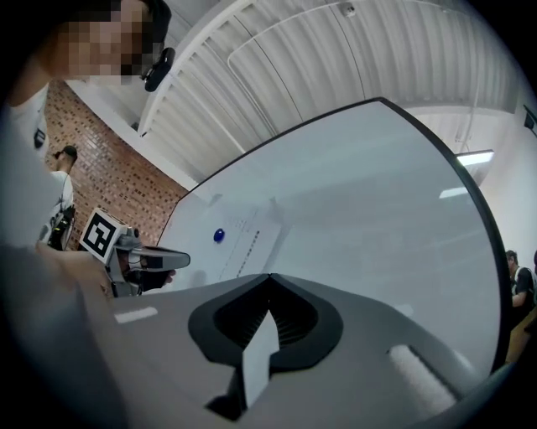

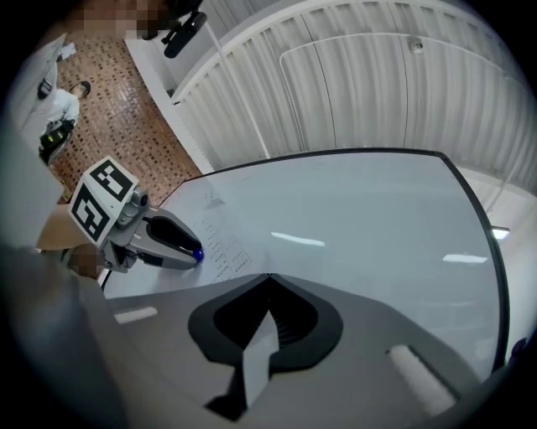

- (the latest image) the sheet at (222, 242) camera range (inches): 7.7
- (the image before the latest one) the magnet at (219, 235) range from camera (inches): 9.9
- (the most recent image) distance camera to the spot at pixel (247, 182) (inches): 12.5
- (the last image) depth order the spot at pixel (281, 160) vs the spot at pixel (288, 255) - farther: spot at pixel (281, 160)
